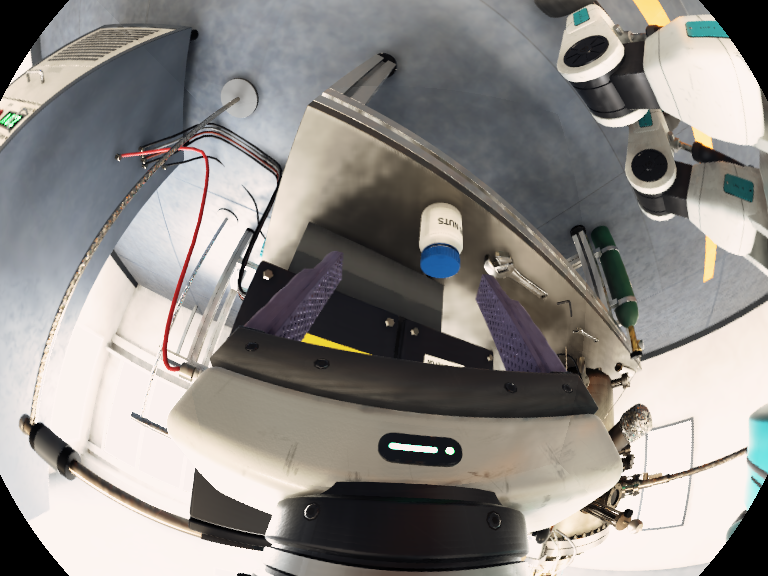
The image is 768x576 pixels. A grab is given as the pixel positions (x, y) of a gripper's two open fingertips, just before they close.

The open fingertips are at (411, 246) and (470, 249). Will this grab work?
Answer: Yes

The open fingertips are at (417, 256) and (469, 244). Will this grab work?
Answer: Yes

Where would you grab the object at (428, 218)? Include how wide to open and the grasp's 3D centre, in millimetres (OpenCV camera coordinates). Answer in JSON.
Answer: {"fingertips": [[413, 246], [469, 248]], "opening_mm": 75, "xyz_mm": [76, -55, 334]}

